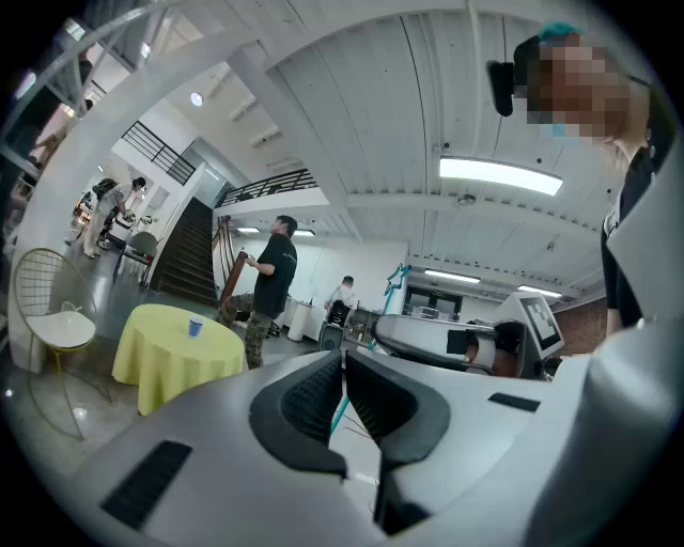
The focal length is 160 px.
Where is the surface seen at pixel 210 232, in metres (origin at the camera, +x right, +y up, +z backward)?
(-3.891, 1.204, -3.889)

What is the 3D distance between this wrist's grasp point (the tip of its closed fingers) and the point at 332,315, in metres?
2.192

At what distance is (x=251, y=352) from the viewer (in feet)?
3.607

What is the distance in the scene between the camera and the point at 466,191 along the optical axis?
1.549m

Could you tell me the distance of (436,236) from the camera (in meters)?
2.609

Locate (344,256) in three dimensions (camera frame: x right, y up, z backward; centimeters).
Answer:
(4.9, 34.8, -342.2)

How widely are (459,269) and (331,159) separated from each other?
133.37 inches

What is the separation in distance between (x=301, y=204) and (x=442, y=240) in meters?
2.622

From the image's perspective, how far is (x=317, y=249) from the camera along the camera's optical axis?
377.4 cm

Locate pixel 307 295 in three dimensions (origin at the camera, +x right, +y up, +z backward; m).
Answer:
(-0.765, -0.487, -3.447)

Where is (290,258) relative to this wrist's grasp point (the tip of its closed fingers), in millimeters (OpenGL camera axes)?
(-436, 178, -1171)

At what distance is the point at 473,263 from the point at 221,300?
5196 millimetres

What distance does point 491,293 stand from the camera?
3.625 metres

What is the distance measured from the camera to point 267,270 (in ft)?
3.774

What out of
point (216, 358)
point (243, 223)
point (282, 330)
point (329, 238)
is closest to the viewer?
point (216, 358)

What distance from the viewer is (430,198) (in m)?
1.823

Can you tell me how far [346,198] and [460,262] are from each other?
278.6 centimetres

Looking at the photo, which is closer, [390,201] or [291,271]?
[291,271]

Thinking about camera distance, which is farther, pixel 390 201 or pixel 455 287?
pixel 455 287

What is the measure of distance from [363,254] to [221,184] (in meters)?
7.333

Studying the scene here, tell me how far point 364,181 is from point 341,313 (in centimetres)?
186.4

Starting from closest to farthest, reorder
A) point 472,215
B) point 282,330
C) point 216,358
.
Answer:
point 216,358
point 472,215
point 282,330

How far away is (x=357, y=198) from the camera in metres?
2.263

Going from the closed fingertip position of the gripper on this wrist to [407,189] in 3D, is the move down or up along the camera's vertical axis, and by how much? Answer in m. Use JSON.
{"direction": "up", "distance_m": 1.163}

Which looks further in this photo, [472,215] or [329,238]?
[329,238]

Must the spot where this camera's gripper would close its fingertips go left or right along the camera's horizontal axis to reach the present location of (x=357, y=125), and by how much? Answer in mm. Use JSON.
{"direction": "right", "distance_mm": 145}

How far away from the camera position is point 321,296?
3.308 meters
